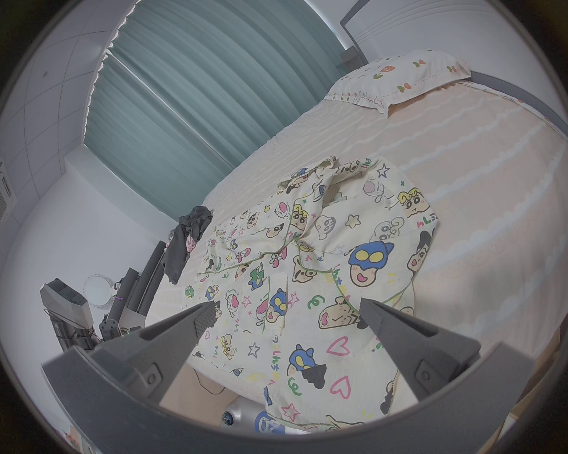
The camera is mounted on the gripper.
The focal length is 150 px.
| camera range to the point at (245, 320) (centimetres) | 23.2 |
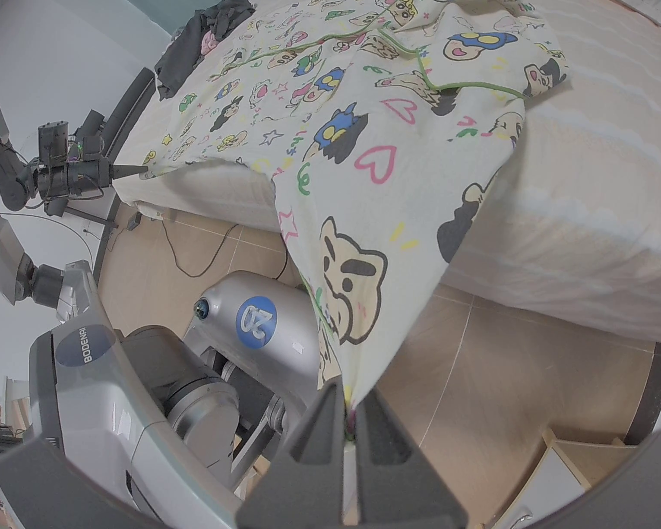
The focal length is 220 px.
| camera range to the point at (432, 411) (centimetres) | 44.4 |
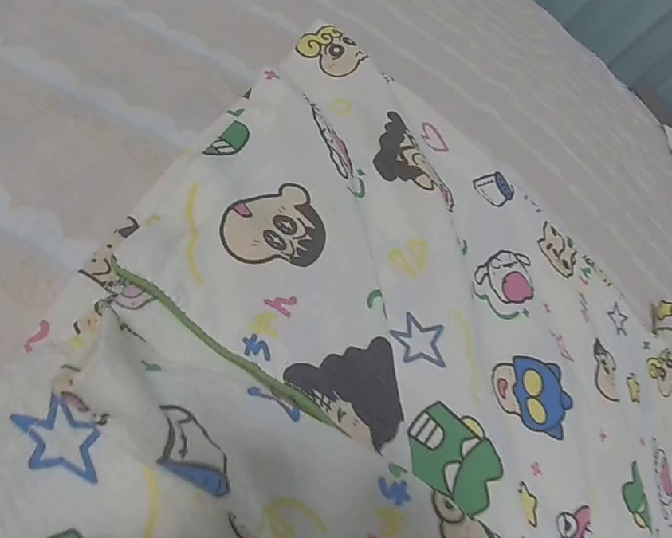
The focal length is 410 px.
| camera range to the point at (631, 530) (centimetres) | 19.7 |
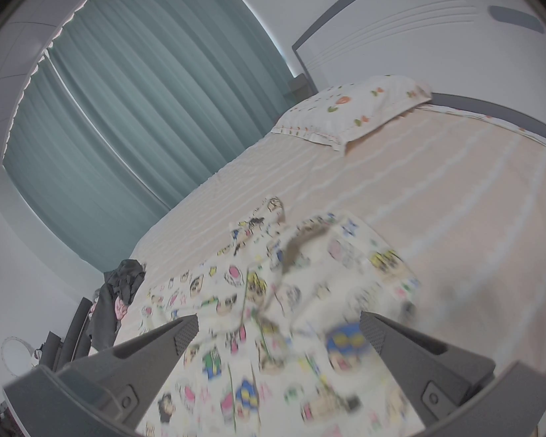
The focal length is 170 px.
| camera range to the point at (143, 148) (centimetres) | 125.7 |
